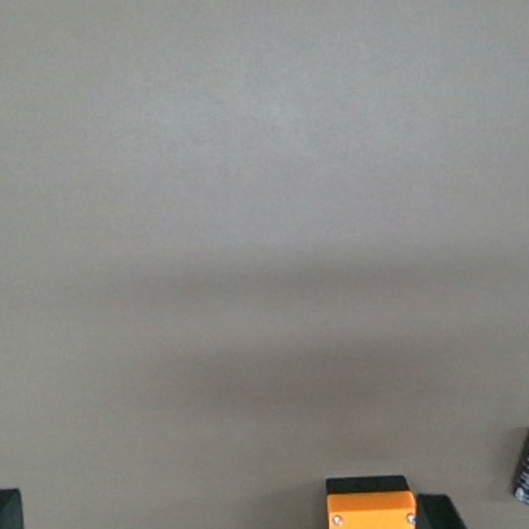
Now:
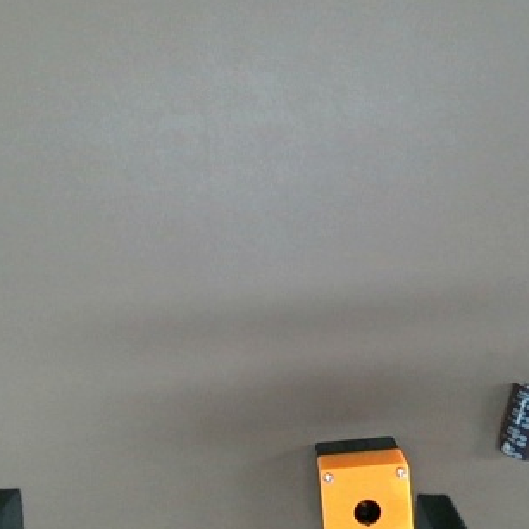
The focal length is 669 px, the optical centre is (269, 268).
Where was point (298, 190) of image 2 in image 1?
[318, 224]
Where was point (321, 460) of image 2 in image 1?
[331, 499]
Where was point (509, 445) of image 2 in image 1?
[522, 491]
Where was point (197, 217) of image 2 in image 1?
[214, 248]
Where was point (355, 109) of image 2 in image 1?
[380, 143]
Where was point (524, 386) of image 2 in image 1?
out of view
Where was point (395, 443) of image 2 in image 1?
[406, 484]
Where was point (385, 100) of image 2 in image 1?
[410, 135]
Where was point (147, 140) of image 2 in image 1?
[165, 168]
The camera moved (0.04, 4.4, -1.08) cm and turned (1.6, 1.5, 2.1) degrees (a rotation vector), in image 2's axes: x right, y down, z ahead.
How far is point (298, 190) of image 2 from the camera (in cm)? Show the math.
Same point in image 1: (318, 224)
Lens distortion: small
Corrected for the turn = (318, 224) rotated by (-1.6, -1.5, -2.1) degrees = (299, 241)
Shift in y = 241 - 190 = 51 px
Pixels from centre = 241 - 268 = -27 px
Depth = (focal length * move down - pixels from centre * move ahead) / shift = (669 * 4.4 - (-27) * (-1.08)) / 51 = (2943.6 - 29.16) / 51 = 2914.44 / 51 = 57.1 cm
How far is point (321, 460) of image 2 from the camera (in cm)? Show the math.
Same point in image 1: (331, 499)
Lens distortion: small
Corrected for the turn = (331, 499) rotated by (-1.6, -1.5, -2.1) degrees = (323, 517)
Shift in y = 517 - 460 = 57 px
Pixels from centre = 517 - 268 = 249 px
Depth = (focal length * move down - pixels from centre * move ahead) / shift = (669 * 4.4 - 249 * (-1.08)) / 57 = (2943.6 - (-268.92)) / 57 = 3212.52 / 57 = 56.4 cm
